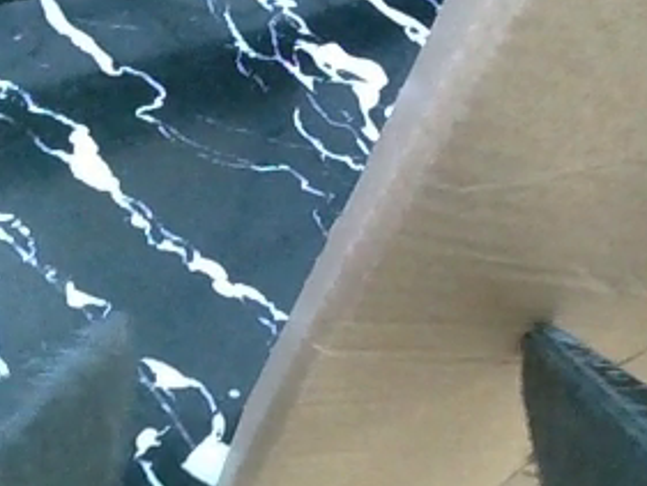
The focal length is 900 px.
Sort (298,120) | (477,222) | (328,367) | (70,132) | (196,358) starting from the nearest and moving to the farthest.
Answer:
(477,222) → (328,367) → (196,358) → (70,132) → (298,120)

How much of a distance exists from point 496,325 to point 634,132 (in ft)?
0.134

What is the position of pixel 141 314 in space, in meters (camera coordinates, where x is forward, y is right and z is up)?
(0.259, -0.052, -0.020)

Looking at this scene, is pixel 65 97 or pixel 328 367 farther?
pixel 65 97

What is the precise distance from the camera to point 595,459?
0.103 metres

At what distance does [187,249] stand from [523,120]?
0.601 ft

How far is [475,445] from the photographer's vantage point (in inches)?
6.57

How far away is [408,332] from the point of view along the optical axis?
0.454 feet

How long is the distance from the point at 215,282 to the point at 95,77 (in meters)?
0.093

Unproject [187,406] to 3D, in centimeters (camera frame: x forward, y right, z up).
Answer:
(24.5, -3.7, -4.4)

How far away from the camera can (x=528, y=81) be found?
0.343 ft

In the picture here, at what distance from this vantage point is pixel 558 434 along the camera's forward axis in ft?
0.393

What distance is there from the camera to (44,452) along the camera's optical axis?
0.100 meters

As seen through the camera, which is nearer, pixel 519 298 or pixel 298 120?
pixel 519 298

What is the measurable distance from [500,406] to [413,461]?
0.86 inches

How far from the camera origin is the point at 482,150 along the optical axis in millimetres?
112

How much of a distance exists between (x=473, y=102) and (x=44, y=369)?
61 mm

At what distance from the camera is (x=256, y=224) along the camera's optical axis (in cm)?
29.6

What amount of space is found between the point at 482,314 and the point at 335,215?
175 mm

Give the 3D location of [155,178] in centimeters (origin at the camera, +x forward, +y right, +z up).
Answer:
(29.4, -5.5, 2.1)

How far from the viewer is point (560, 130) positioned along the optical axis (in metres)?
0.110

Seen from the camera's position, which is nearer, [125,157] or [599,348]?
[599,348]

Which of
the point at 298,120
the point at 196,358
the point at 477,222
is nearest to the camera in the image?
the point at 477,222
